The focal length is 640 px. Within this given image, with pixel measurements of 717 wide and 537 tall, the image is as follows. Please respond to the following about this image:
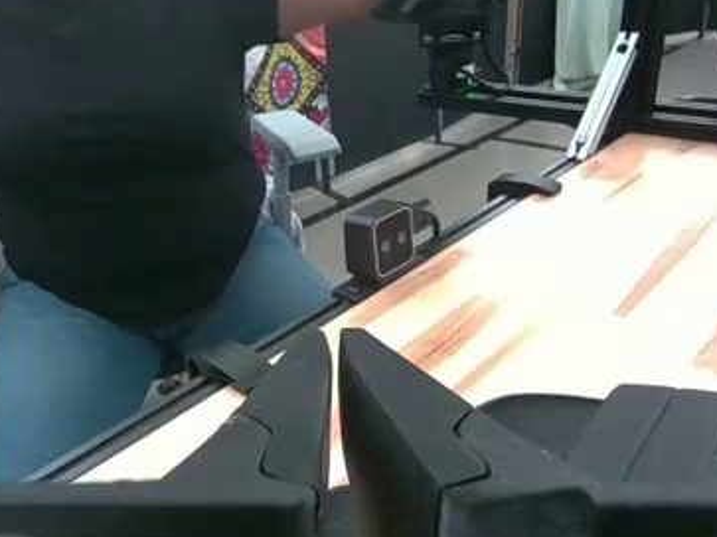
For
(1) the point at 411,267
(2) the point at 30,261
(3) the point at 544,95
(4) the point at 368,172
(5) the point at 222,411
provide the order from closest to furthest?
(5) the point at 222,411
(1) the point at 411,267
(2) the point at 30,261
(3) the point at 544,95
(4) the point at 368,172

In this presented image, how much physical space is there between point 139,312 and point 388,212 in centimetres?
30.8

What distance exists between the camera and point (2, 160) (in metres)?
0.526

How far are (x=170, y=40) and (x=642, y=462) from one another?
491 mm

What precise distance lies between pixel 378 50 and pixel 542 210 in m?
2.321

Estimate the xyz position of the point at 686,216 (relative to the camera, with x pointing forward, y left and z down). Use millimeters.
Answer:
(544, -257, -42)

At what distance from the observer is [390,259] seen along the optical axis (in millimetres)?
458

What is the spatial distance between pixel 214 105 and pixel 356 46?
7.177 ft

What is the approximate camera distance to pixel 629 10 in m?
0.683

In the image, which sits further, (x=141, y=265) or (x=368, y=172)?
(x=368, y=172)

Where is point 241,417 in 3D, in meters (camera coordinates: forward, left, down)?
(0.072, 0.013, 0.017)

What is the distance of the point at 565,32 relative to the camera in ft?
12.009

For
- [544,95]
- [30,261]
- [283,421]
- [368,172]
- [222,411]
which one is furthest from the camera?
[368,172]

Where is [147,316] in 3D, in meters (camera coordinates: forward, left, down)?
(0.628, 0.214, 0.049)

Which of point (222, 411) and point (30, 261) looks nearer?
point (222, 411)

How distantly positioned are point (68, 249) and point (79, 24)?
20.5 cm

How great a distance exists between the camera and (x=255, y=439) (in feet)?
0.217

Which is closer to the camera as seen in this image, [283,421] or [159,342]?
[283,421]

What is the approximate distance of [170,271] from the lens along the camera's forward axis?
619 millimetres

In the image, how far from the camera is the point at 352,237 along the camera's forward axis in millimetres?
444

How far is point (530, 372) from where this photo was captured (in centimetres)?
37.5

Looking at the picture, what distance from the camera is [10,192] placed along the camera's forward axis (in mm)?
550

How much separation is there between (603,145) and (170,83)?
0.450 meters
